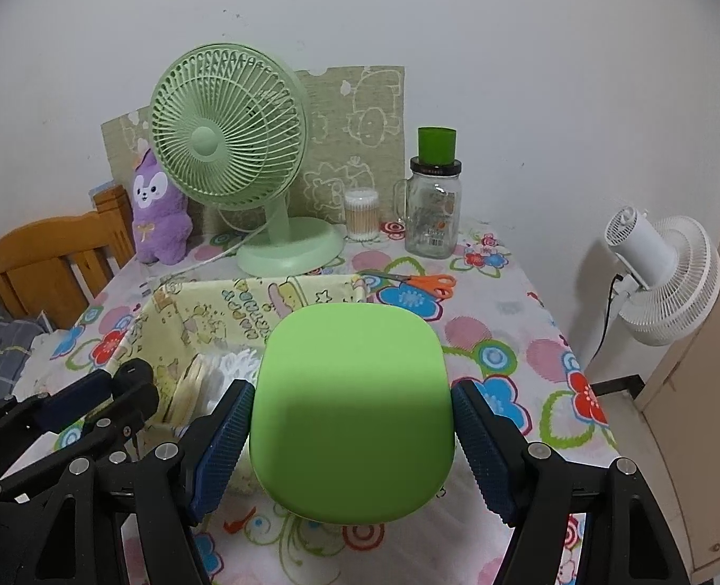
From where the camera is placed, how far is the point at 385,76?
44.8 cm

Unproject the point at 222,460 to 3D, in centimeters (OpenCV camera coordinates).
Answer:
(-4.0, 4.9, 7.9)

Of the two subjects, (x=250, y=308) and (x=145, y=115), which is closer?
(x=250, y=308)

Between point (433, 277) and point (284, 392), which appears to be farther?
point (433, 277)

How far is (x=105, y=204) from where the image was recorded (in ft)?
1.652

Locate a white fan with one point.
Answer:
[663, 277]

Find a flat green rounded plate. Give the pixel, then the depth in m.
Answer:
[353,410], 0.109 m

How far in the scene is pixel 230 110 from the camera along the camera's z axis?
0.281 metres

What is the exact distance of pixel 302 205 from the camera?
0.583 meters

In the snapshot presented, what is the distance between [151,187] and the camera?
46.2 centimetres

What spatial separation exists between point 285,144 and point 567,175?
0.546m

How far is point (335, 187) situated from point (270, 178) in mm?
228

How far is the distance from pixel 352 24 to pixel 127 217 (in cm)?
56.9

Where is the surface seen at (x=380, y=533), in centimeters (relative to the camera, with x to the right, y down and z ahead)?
(1.6, 17.0, 18.5)

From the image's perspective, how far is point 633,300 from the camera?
49.3cm

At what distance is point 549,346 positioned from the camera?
322 mm

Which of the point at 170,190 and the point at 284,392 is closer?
the point at 284,392

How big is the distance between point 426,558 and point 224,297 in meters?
0.269

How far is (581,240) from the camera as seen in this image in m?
0.614
